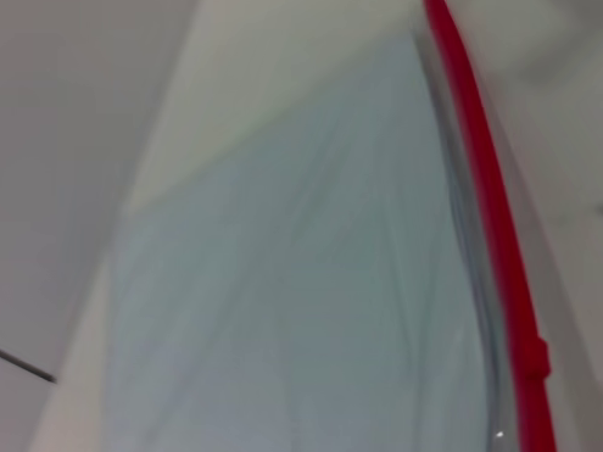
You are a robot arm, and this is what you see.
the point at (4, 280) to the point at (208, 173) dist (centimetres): 12
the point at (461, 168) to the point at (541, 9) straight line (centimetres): 8
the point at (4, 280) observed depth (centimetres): 39
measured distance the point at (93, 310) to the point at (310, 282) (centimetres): 17
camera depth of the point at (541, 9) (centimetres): 31
